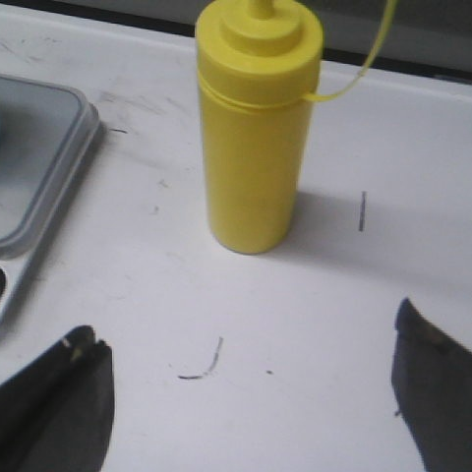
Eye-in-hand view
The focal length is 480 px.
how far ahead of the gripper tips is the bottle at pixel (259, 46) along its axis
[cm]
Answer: 12.8
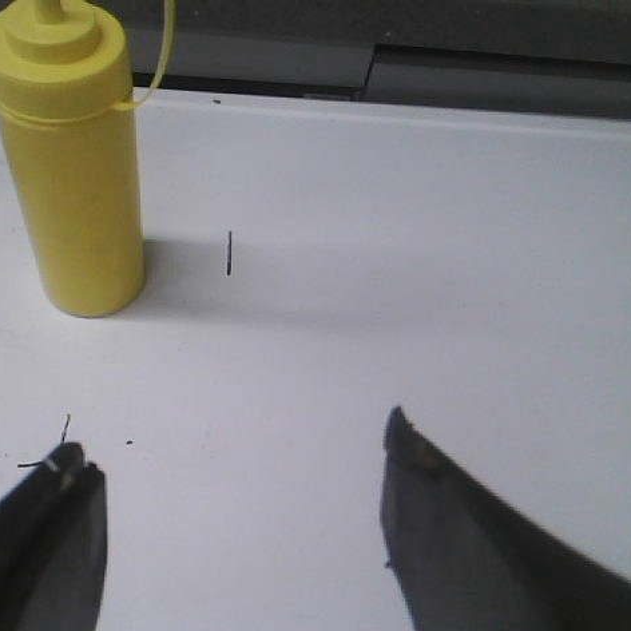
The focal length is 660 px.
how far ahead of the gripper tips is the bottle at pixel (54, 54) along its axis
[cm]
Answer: 18.1
